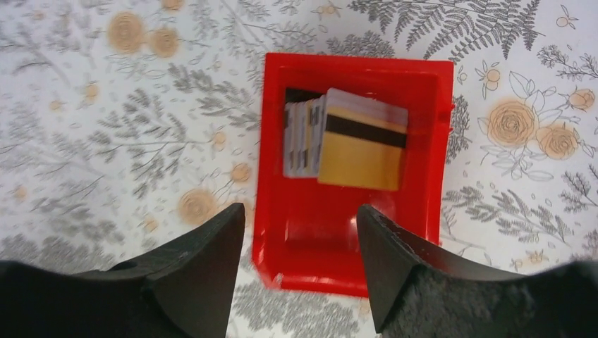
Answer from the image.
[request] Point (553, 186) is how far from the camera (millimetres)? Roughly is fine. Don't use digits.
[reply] Two hundred fifty-five millimetres.
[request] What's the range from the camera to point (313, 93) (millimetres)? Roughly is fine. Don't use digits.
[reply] Two hundred twenty-one millimetres.
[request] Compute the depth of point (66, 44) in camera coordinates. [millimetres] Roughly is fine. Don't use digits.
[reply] Two hundred ninety-six millimetres.
